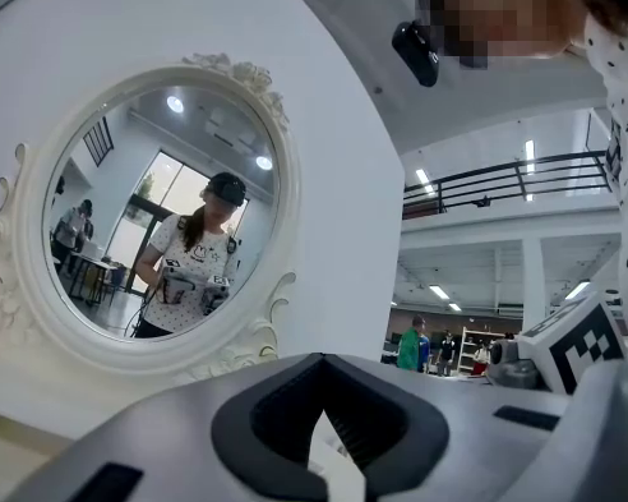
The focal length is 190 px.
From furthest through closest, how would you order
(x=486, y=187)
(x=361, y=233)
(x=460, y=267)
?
1. (x=460, y=267)
2. (x=486, y=187)
3. (x=361, y=233)

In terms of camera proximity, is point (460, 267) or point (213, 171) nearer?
point (213, 171)

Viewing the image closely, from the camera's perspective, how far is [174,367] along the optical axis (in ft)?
0.834

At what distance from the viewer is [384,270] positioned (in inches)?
31.56

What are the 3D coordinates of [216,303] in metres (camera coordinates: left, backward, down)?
(0.184, -0.335, 0.097)

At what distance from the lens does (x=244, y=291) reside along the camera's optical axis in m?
0.357

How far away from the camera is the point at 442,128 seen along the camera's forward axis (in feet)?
10.976

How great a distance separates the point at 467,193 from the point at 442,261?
54.95 inches

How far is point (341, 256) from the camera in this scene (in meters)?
0.596

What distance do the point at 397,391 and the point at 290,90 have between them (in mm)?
697

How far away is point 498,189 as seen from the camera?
2723mm

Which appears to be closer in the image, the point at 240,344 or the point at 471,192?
the point at 240,344

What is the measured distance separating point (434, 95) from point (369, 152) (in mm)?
4074

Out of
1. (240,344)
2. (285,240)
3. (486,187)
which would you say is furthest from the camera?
(486,187)

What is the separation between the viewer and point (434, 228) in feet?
8.599

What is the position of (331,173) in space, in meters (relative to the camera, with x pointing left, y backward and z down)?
(-0.053, -0.586, -0.247)

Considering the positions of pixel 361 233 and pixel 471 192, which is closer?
pixel 361 233

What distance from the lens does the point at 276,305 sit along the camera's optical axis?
400mm

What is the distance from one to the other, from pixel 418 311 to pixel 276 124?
582.7 cm

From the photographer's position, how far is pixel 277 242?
0.412 metres

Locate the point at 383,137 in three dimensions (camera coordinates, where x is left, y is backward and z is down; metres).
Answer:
(-0.370, -0.933, -0.624)

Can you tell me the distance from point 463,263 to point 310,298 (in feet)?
12.858

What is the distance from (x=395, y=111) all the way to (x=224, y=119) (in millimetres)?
4720
